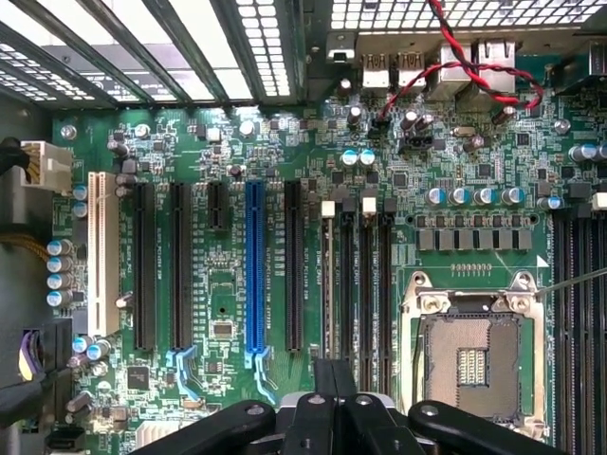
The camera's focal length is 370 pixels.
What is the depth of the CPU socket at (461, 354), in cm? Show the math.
Real size ~ 7.8 cm
Edges: (400, 354), (543, 354)
Apparent size = 543 - 400 = 143 px
Distance = focal length * real size / apparent size = 370 * 7.8 / 143 = 20.2 cm
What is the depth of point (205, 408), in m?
0.207
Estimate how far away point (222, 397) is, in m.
0.206
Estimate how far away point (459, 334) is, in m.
0.201
